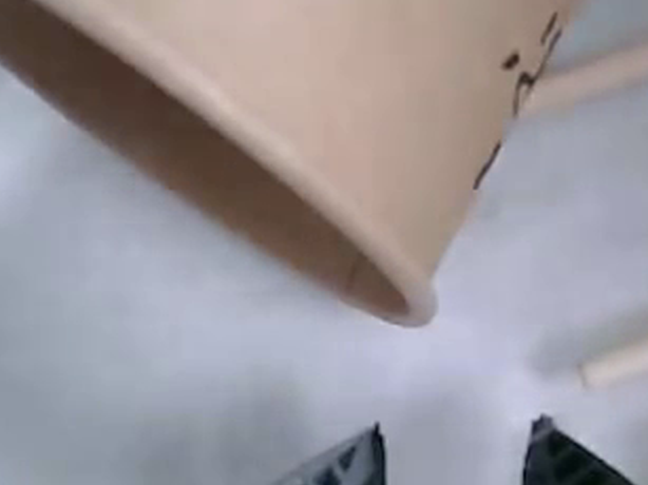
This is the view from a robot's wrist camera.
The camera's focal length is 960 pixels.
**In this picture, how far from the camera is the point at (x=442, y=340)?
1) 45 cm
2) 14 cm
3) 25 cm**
2

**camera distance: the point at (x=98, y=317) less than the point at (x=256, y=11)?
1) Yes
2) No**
2

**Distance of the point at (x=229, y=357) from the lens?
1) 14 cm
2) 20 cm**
1

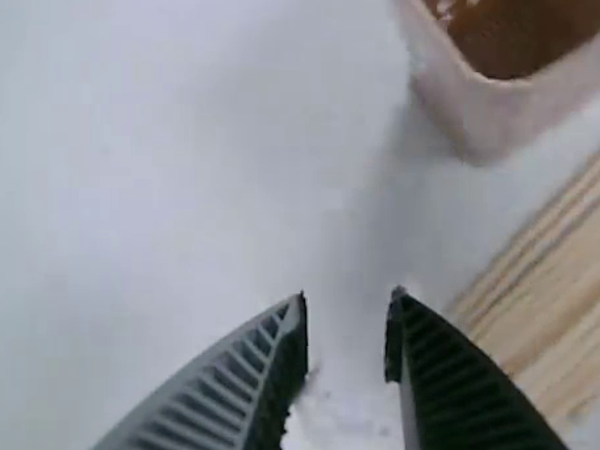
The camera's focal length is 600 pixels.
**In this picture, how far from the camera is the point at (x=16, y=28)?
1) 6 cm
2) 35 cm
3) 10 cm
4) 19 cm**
2

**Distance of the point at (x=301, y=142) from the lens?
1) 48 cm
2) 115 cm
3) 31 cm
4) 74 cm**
3

